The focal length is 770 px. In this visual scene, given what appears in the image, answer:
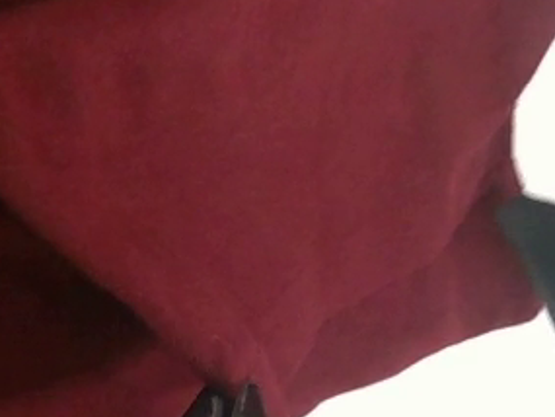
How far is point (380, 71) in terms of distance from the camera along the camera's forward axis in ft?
0.65

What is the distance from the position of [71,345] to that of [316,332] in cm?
8.0

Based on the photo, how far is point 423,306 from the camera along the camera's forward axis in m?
0.25

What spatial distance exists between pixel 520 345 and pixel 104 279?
12.49 inches

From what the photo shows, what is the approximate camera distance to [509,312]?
27.3cm

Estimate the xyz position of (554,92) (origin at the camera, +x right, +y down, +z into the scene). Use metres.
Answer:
(0.117, -0.048, 0.335)

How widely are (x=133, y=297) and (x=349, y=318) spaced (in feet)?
0.31

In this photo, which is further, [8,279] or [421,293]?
[421,293]

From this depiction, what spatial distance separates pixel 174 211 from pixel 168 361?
36mm

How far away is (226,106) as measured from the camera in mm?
159

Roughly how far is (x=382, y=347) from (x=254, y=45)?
0.12 m

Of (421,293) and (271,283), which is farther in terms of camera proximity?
(421,293)

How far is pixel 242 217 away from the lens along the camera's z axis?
0.17 meters

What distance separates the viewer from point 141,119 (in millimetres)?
142

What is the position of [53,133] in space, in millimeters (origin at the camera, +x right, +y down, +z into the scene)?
(-37, -12, 128)

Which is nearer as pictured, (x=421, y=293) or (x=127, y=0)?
(x=127, y=0)

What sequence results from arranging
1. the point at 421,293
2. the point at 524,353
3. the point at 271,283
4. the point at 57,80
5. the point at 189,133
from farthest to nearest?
1. the point at 524,353
2. the point at 421,293
3. the point at 271,283
4. the point at 189,133
5. the point at 57,80

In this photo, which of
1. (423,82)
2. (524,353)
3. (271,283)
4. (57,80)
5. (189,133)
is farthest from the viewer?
(524,353)

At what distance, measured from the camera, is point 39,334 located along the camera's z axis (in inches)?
5.75

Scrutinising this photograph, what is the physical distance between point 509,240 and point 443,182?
5.4 cm

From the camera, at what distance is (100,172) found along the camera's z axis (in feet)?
0.45

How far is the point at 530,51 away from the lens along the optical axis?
0.23m

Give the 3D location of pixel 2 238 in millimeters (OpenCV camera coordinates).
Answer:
(-48, 5, 134)
